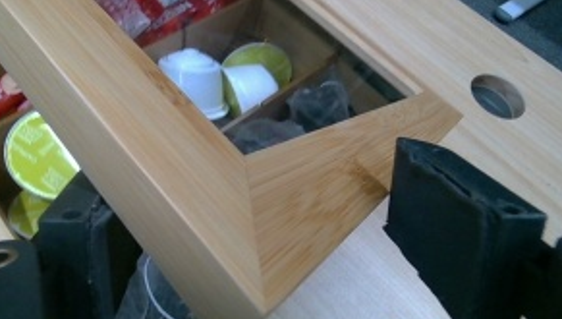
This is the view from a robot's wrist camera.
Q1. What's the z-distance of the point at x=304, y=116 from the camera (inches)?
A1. I'd say 9.3 in.

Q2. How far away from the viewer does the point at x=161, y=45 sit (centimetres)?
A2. The camera is 24.1 cm from the point at x=161, y=45.

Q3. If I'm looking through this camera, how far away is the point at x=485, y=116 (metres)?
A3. 0.376 m.

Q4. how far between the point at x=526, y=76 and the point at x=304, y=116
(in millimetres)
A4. Roughly 283 mm in a straight line.

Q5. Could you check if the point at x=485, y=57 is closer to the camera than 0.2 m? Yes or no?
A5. no

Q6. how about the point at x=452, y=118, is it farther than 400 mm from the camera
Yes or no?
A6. no

